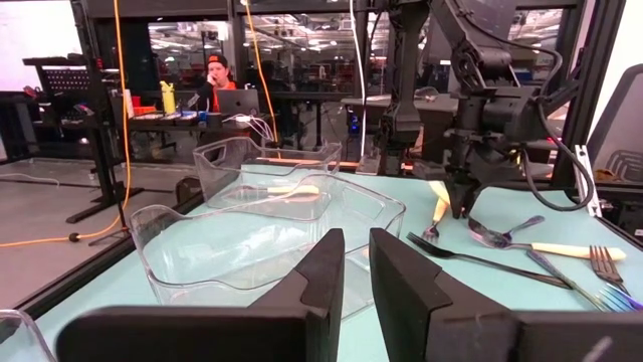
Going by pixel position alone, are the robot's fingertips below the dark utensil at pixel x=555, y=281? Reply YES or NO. NO.
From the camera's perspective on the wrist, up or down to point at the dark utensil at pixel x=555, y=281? Down.
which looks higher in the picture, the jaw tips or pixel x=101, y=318 The jaw tips.
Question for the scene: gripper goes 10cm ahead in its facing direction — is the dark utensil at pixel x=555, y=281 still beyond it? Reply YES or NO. YES.
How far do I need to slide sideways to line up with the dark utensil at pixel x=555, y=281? 27.4cm right.
